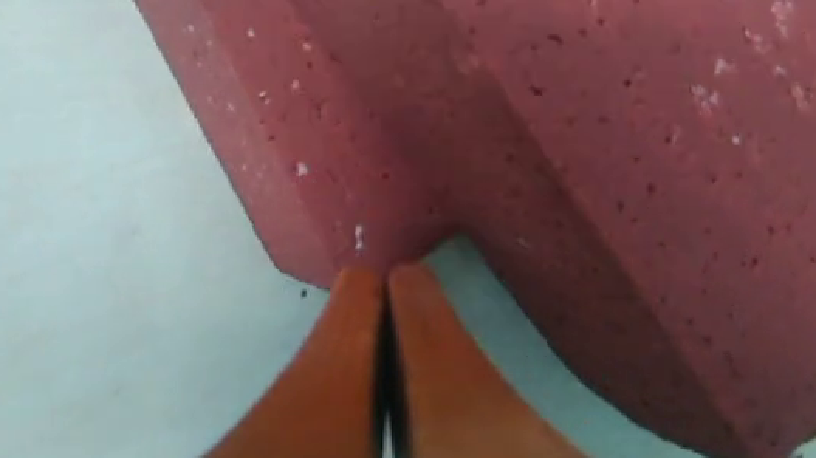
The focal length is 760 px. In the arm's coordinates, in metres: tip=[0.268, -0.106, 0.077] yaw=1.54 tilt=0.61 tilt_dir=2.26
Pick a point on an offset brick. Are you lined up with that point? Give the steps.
Offset brick: at (601, 22)
Spot straight below the gripper: (220, 253)
Gap right in the picture ≈ 0.030 m
Gap up in the picture ≈ 0.048 m
Picture right, in the arm's axes = (cos(yaw), sin(yaw)) = (cos(1.54), sin(1.54)) = (0.031, 1.000)
Picture up, in the arm's axes = (-sin(yaw), cos(yaw)) = (-1.000, 0.031)
Move = gap right × picture right + gap up × picture up = 0.030 × (0.031, 1.000) + 0.048 × (-1.000, 0.031) = (-0.047, 0.031) m
Goal = tip + move = (0.268, -0.106) + (-0.047, 0.031) = (0.221, -0.075) m
Distance to move = √((-0.047)² + 0.031²) = 0.056 m
Lined up (within 0.02 m)? 0.056 ≥ 0.02, so no
